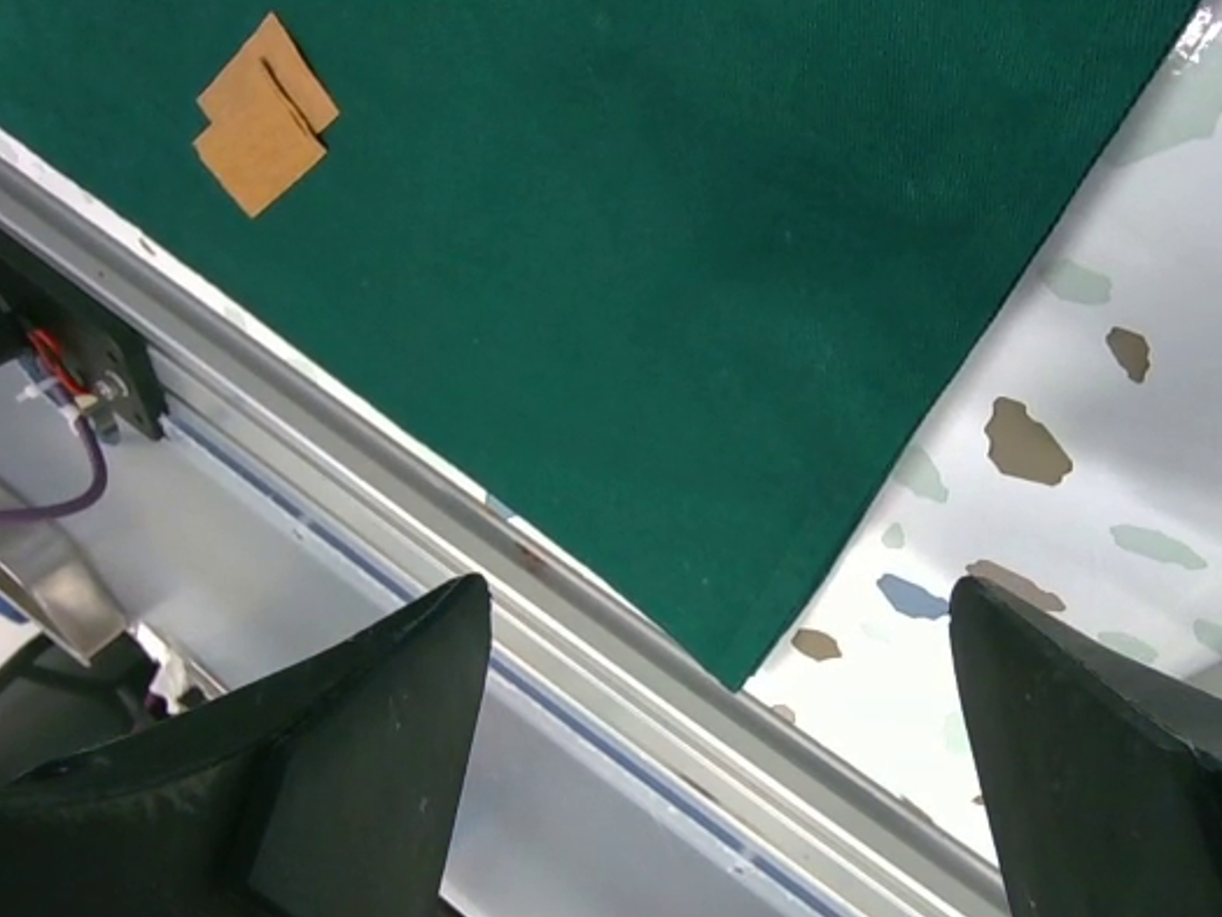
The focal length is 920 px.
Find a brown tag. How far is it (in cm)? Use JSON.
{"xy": [262, 117], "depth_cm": 23.5}
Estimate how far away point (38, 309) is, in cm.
40.4
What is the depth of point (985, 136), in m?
0.135
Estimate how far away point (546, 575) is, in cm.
32.7
